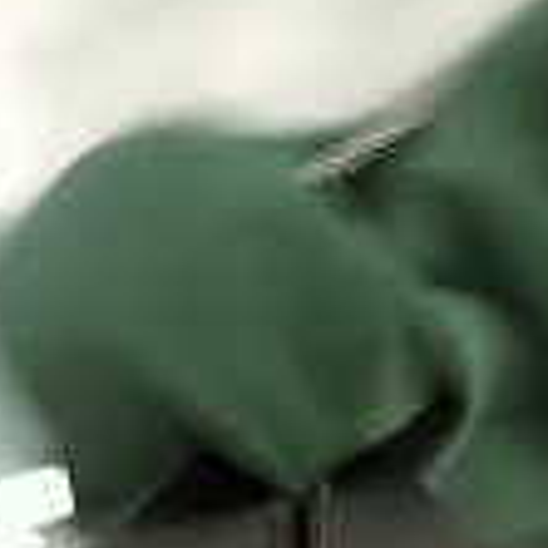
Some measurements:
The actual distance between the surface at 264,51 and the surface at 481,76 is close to 88 millimetres.
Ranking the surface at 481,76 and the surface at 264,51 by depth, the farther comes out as the surface at 481,76.
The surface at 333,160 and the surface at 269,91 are 33 millimetres apart.
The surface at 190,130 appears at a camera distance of 265 millimetres.
